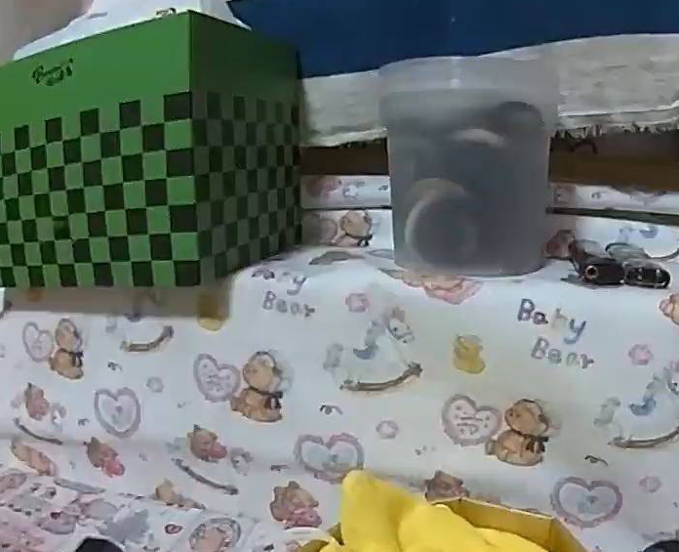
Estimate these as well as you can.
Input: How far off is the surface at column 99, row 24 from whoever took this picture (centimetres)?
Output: Roughly 31.1 centimetres.
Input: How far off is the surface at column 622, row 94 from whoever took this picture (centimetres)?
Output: Roughly 28.8 centimetres.
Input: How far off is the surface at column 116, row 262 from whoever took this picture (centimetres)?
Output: Roughly 28.7 centimetres.
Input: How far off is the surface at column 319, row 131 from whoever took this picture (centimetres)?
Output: Roughly 37.6 centimetres.
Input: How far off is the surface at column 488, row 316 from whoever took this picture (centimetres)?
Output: Roughly 25.5 centimetres.
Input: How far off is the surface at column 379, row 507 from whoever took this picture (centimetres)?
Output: Roughly 24.2 centimetres.
